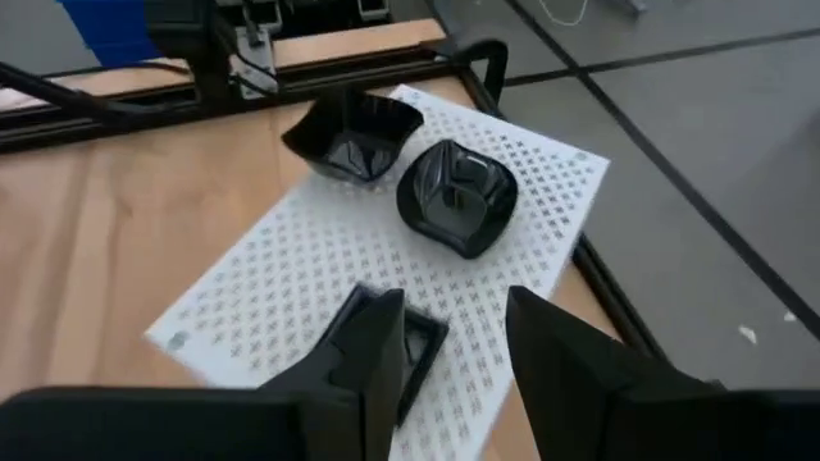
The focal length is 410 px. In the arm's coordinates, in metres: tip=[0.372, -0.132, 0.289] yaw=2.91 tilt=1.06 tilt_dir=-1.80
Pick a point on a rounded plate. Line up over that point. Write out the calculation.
Rounded plate: pixel (458, 195)
Spot straight below the gripper: (433, 443)
Offset right in the picture ≈ 0.022 m
Offset up in the picture ≈ 0.157 m
Picture right, in the arm's axes = (cos(yaw), sin(yaw)) = (cos(2.91), sin(2.91)) = (-0.973, 0.230)
Picture up, in the arm's axes = (-sin(yaw), cos(yaw)) = (-0.230, -0.973)
Move = offset right × picture right + offset up × picture up = 0.022 × (-0.973, 0.230) + 0.157 × (-0.230, -0.973) = (-0.058, -0.148) m
Target = tip + move = (0.372, -0.132) + (-0.058, -0.148) = (0.314, -0.280) m
Length of the move = √((-0.058)² + (-0.148)²) = 0.159 m
Lined up before the move (within 0.02 m)? 0.159 ≥ 0.02, so no
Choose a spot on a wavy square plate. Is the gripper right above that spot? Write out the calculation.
Wavy square plate: pixel (356, 138)
Spot straight below the gripper: (433, 443)
Offset right in the picture ≈ -0.059 m
Offset up in the picture ≈ 0.222 m
Picture right, in the arm's axes = (cos(yaw), sin(yaw)) = (cos(2.91), sin(2.91)) = (-0.973, 0.230)
Picture up, in the arm's axes = (-sin(yaw), cos(yaw)) = (-0.230, -0.973)
Move = offset right × picture right + offset up × picture up = -0.059 × (-0.973, 0.230) + 0.222 × (-0.230, -0.973) = (0.006, -0.230) m
Target = tip + move = (0.372, -0.132) + (0.006, -0.230) = (0.378, -0.362) m
Length of the move = √(0.006² + (-0.230)²) = 0.230 m
Lined up (within 0.02 m)? 0.230 ≥ 0.02, so no
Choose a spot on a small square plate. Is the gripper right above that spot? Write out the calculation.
Small square plate: pixel (420, 348)
Spot straight below the gripper: (433, 443)
Offset right in the picture ≈ -0.007 m
Offset up in the picture ≈ 0.044 m
Picture right, in the arm's axes = (cos(yaw), sin(yaw)) = (cos(2.91), sin(2.91)) = (-0.973, 0.230)
Picture up, in the arm's axes = (-sin(yaw), cos(yaw)) = (-0.230, -0.973)
Move = offset right × picture right + offset up × picture up = -0.007 × (-0.973, 0.230) + 0.044 × (-0.230, -0.973) = (-0.003, -0.044) m
Target = tip + move = (0.372, -0.132) + (-0.003, -0.044) = (0.369, -0.176) m
Length of the move = √((-0.003)² + (-0.044)²) = 0.044 m
Lined up (within 0.02 m)? 0.044 ≥ 0.02, so no
